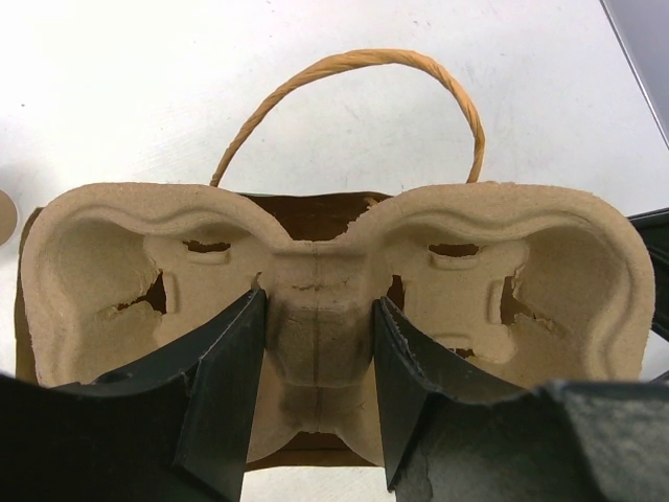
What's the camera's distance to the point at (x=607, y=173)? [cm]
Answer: 52.2
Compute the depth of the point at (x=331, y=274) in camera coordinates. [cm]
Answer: 13.3
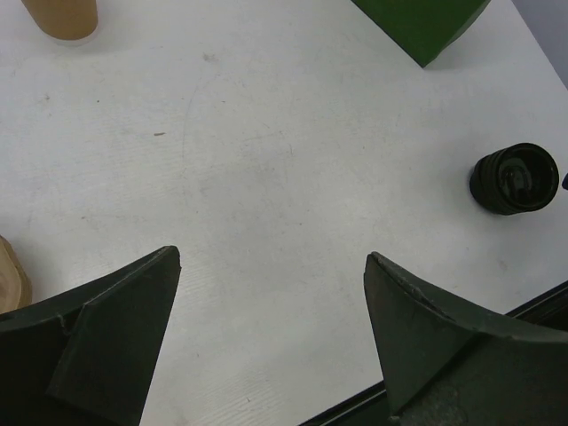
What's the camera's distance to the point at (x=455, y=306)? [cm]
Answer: 8.6
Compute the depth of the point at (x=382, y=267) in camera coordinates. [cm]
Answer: 12.2
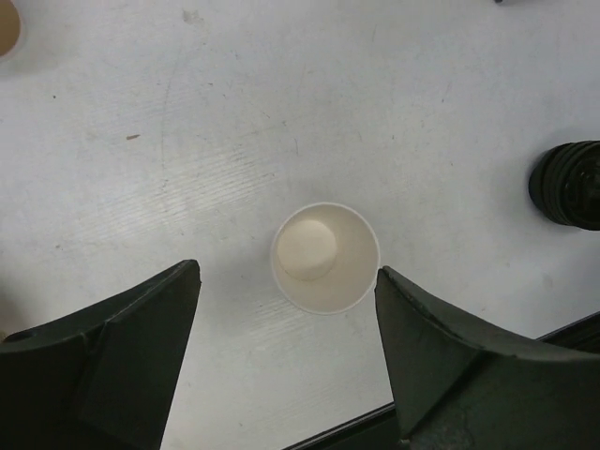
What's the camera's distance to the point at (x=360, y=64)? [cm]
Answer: 38.2
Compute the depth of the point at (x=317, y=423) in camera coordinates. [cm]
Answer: 38.3
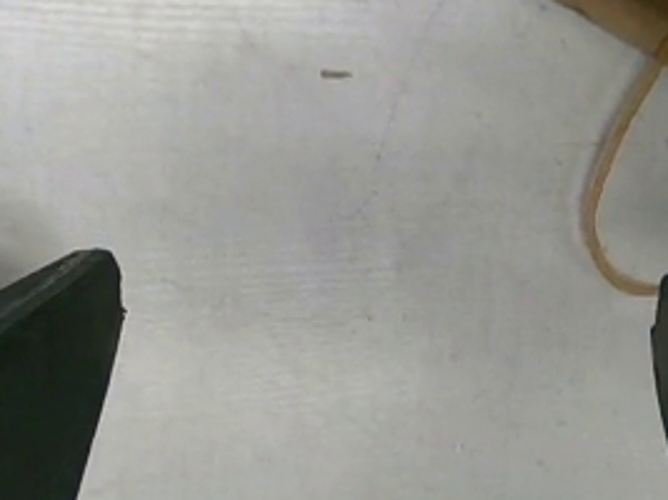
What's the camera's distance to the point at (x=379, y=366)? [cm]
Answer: 42.5
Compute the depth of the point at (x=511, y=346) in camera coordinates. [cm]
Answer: 42.8
